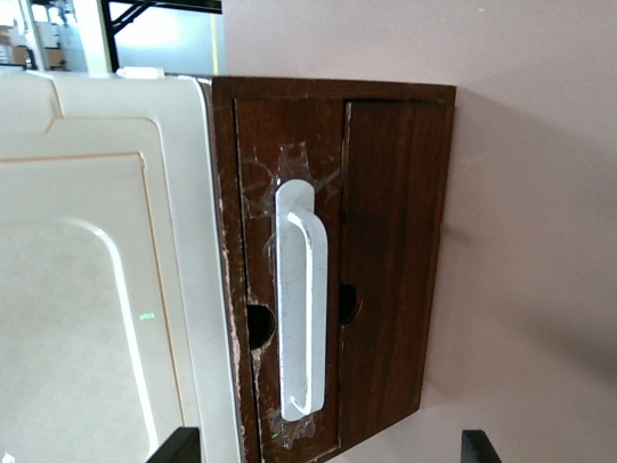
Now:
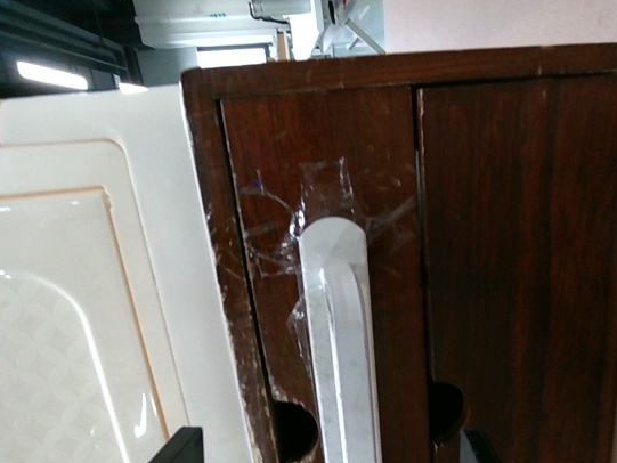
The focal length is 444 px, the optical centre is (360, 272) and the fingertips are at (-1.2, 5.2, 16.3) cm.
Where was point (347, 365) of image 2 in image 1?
[317, 270]
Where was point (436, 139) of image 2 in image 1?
[355, 134]
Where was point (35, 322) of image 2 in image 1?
[73, 257]
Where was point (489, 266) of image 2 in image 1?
[377, 211]
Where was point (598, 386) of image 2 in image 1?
[425, 281]
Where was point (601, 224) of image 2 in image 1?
[431, 186]
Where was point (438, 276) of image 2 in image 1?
[351, 217]
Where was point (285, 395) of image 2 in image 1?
[257, 300]
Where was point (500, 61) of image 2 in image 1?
[388, 89]
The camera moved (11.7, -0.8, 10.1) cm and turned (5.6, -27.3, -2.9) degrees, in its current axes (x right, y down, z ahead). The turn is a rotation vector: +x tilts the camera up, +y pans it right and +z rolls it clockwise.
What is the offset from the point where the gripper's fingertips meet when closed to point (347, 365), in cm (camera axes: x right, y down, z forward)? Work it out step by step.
In image 1: (317, 270)
Lens distortion: small
Without the rotation = (317, 270) rotated by (-5.6, 27.3, 2.9) degrees = (537, 319)
Shift in x = 537 − 347 = 190 px
Pixels from centre = 537 − 360 = 177 px
Depth = (focal length × move right − pixels from centre × move ahead) ÷ shift = (444 × 11.7 − 177 × 10.1) ÷ 190 = (5194.8 − 1787.7) ÷ 190 = 3407.1 ÷ 190 = 17.9 cm
Right of the camera = (x − centre x) × depth ÷ focal length = (347 − 360) × 17.9 ÷ 444 = -0.5 cm
Down from the camera = (y − centre y) × depth ÷ focal length = (365 − 272) × 17.9 ÷ 444 = 3.7 cm
From the fingertips = (right, down, depth) − fingertips = (-0.5, 3.7, 17.9) − (-1.2, 5.2, 16.3) = (0.7, -1.5, 1.6) cm
Would the fingertips close on that exact spot? no
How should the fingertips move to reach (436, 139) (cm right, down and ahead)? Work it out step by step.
In image 1: (355, 134)
Lens distortion: small
Without the rotation = (355, 134) rotated by (-5.6, 27.3, 2.9) degrees = (587, 173)
Shift in x = 587 − 436 = 151 px
Pixels from centre = 587 − 360 = 227 px
Depth = (focal length × move right − pixels from centre × move ahead) ÷ shift = (444 × 11.7 − 227 × 10.1) ÷ 151 = (5194.8 − 2292.7) ÷ 151 = 2902.1 ÷ 151 = 19.2 cm
Right of the camera = (x − centre x) × depth ÷ focal length = (436 − 360) × 19.2 ÷ 444 = 3.3 cm
Down from the camera = (y − centre y) × depth ÷ focal length = (139 − 272) × 19.2 ÷ 444 = -5.8 cm
From the fingertips = (right, down, depth) − fingertips = (3.3, -5.8, 19.2) − (-1.2, 5.2, 16.3) = (4.5, -11.0, 2.9) cm
Would the fingertips close on that exact spot? no
